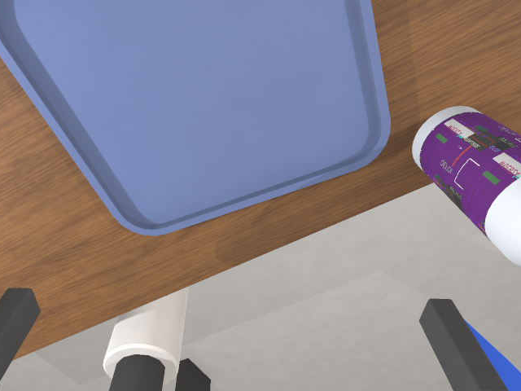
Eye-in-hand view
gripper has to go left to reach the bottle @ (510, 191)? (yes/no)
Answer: no
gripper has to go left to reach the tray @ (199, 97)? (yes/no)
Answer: yes
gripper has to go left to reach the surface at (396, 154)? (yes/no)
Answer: no
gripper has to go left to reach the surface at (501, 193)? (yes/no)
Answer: no
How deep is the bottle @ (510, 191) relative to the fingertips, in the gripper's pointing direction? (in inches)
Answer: 4.4
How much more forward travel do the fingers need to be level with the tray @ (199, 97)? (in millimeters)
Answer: 211
